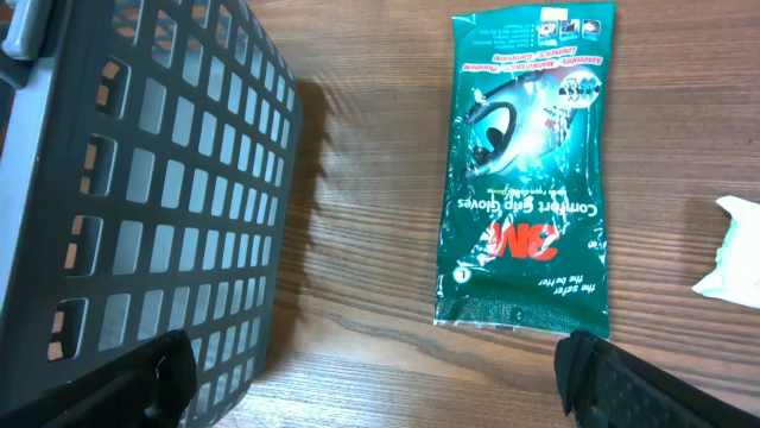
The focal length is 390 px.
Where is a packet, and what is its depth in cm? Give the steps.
Pixel: (524, 232)
Edges: (448, 168), (599, 170)
Apparent size = √((599 − 448)² + (170 − 168)²) = 151 px
Real size ≈ 12.8 cm
Distance = focal length × real size ÷ apparent size = 390 × 12.8 ÷ 151 = 33.1 cm
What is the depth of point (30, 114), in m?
0.139
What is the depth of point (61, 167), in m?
0.148
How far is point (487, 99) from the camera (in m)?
0.354
